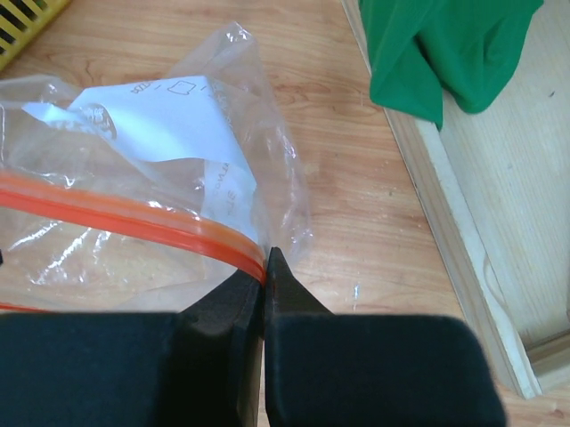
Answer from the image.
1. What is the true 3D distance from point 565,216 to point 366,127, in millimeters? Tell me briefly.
The 3D distance between point 565,216 and point 366,127 comes to 219 mm.
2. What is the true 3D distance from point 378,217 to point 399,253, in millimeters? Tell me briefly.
The 3D distance between point 378,217 and point 399,253 comes to 42 mm.
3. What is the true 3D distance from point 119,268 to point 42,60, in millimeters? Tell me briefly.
The 3D distance between point 119,268 and point 42,60 comes to 225 mm.
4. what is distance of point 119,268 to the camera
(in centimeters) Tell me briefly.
The range from the camera to point 119,268 is 33.8 cm.
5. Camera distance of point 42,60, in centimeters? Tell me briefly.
Point 42,60 sits 34.7 cm from the camera.
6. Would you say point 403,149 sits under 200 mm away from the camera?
No.
